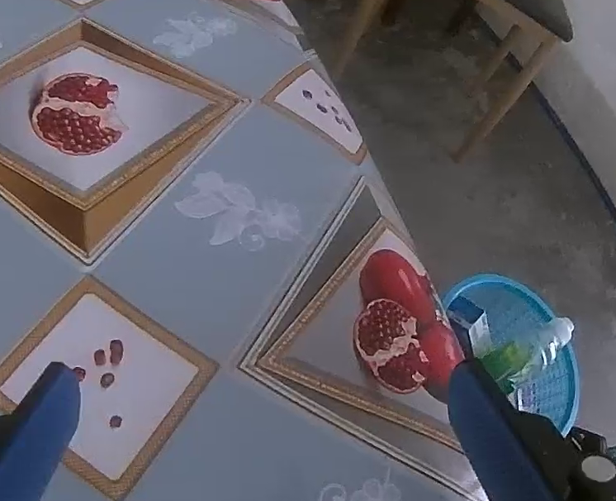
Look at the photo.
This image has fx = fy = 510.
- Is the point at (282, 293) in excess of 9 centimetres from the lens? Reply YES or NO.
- YES
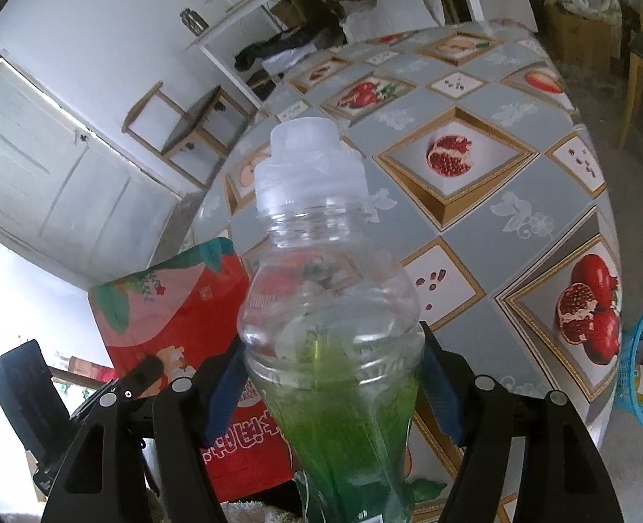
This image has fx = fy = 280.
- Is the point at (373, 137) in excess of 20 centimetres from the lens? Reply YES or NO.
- YES
